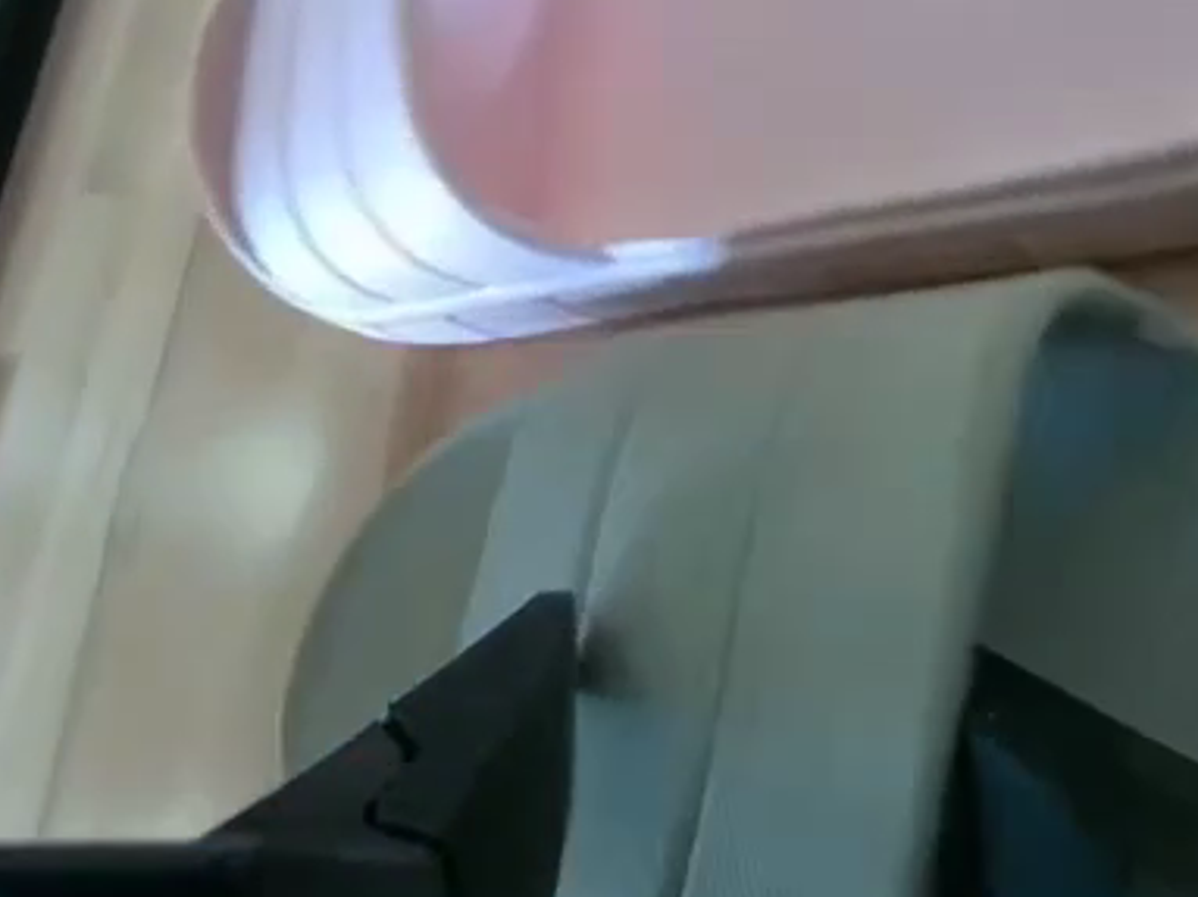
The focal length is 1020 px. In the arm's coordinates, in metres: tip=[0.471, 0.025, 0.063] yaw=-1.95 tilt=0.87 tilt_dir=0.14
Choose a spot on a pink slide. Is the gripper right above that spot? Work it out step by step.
Pink slide: at (589, 104)
Spot straight below the gripper: (714, 634)
Offset right in the image ≈ -0.021 m
Offset up in the image ≈ 0.086 m
Image right, in the arm's axes = (cos(yaw), sin(yaw)) = (cos(-1.95), sin(-1.95)) = (-0.370, -0.929)
Image up, in the arm's axes = (-sin(yaw), cos(yaw)) = (0.929, -0.370)
Move = offset right × image right + offset up × image up = -0.021 × (-0.370, -0.929) + 0.086 × (0.929, -0.370) = (0.088, -0.012) m
Goal = tip + move = (0.471, 0.025) + (0.088, -0.012) = (0.559, 0.013) m
Length of the move = √(0.088² + (-0.012)²) = 0.089 m
Lined up (within 0.02 m)? 0.089 ≥ 0.02, so no
